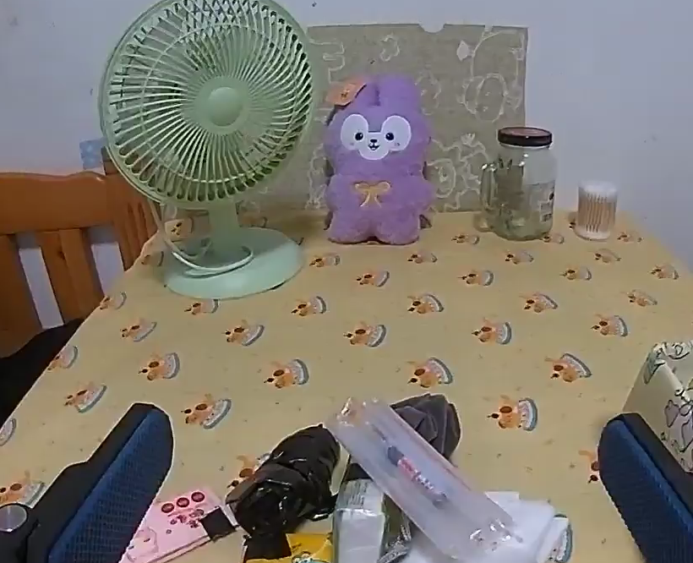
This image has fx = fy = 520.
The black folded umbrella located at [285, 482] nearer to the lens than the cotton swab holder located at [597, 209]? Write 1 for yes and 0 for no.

1

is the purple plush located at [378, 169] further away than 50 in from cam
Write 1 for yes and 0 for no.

0

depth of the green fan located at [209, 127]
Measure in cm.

43.9 cm

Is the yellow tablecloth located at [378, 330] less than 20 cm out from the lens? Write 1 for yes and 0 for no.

0

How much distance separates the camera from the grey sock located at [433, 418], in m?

0.296 m

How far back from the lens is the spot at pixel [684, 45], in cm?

63.4 cm

